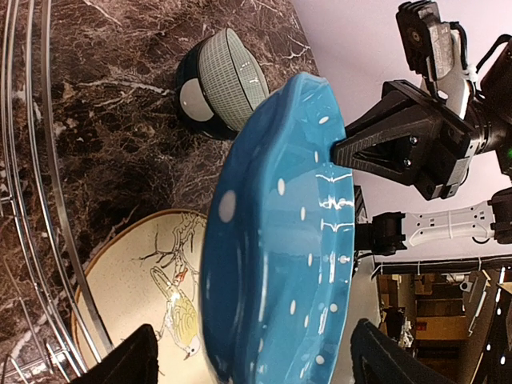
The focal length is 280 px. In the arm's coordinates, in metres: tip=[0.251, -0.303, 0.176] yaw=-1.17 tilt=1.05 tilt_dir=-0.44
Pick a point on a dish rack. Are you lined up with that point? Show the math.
Dish rack: pixel (62, 362)
Going straight down, the gripper lands at: (101, 287)
Error right in the picture ≈ -0.036 m
Error up in the picture ≈ -0.064 m
Picture right, in the arm's axes = (cos(yaw), sin(yaw)) = (cos(-1.17), sin(-1.17)) = (0.390, -0.921)
Picture up, in the arm's axes = (-sin(yaw), cos(yaw)) = (0.921, 0.390)
Move = error right × picture right + error up × picture up = -0.036 × (0.390, -0.921) + (-0.064) × (0.921, 0.390) = (-0.073, 0.008) m
New position = tip + move = (0.251, -0.303) + (-0.073, 0.008) = (0.178, -0.295) m
Distance to move = √((-0.073)² + 0.008²) = 0.073 m
Lined up (within 0.02 m)? 0.073 ≥ 0.02, so no
